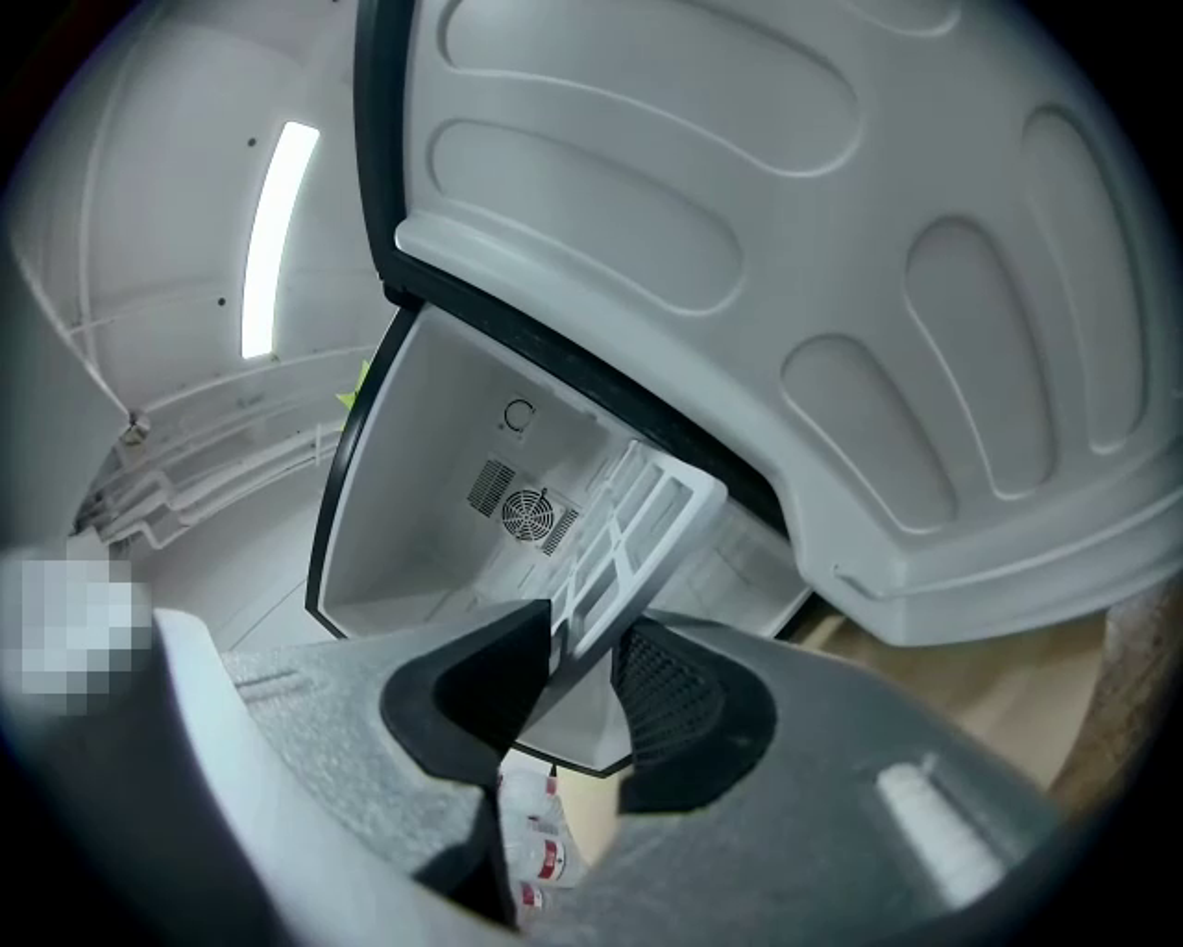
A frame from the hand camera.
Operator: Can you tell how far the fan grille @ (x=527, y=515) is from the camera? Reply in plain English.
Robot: The distance from the camera to the fan grille @ (x=527, y=515) is 422 mm.
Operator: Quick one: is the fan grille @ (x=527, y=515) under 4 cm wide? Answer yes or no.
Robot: no
